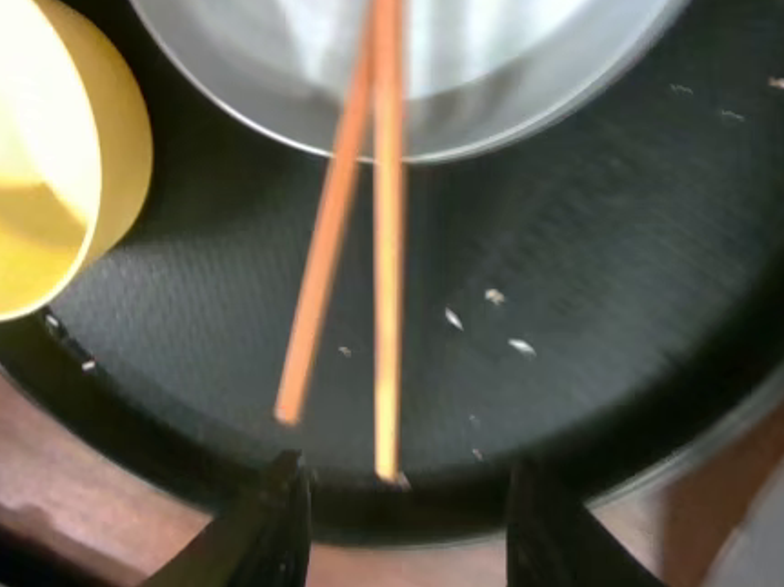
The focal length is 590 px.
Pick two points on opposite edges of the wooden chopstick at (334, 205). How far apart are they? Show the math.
Actual span ≈ 15.0 cm
Endpoints: (284, 423), (372, 42)
Apparent span = √((372 - 284)² + (423 - 42)²) = 391 px
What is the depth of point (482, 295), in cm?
21.0
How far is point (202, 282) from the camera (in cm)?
23.5
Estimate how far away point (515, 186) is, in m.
0.197
